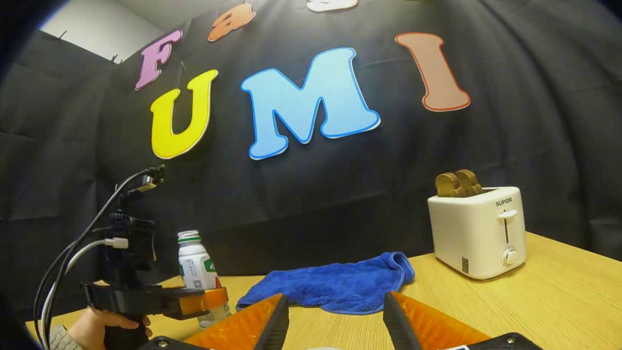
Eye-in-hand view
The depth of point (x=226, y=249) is 70.2 cm.
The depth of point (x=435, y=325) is 8.0 cm.
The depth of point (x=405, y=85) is 60.0 cm.
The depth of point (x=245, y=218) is 68.9 cm.
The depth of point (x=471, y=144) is 54.4 cm.
